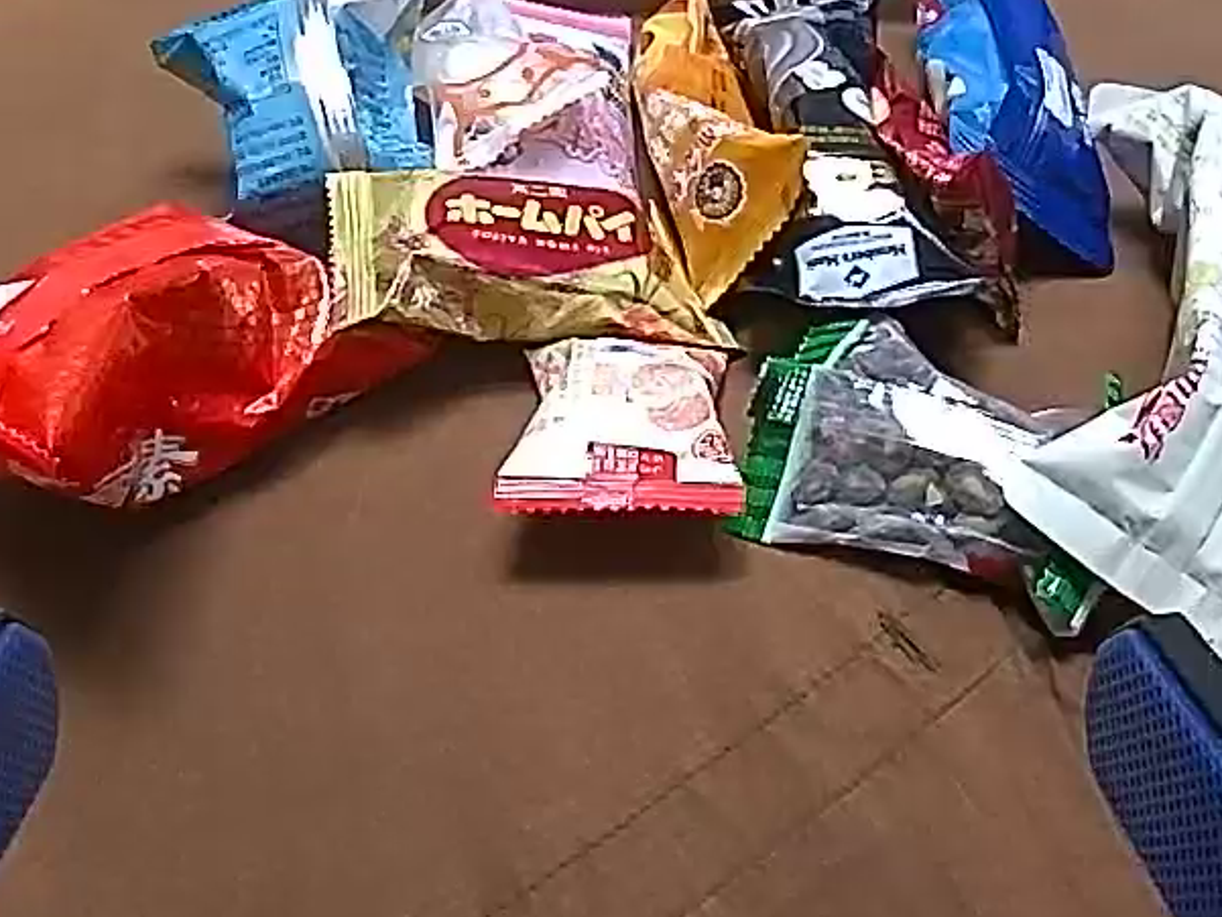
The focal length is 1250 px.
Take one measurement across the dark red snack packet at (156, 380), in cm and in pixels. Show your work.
Actual size ≈ 5.3 cm
Edges: (90, 235), (203, 481)
Apparent size = √((203 − 90)² + (481 − 235)²) = 271 px
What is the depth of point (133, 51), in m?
0.421
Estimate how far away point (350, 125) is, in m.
0.290
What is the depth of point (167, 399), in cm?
22.6
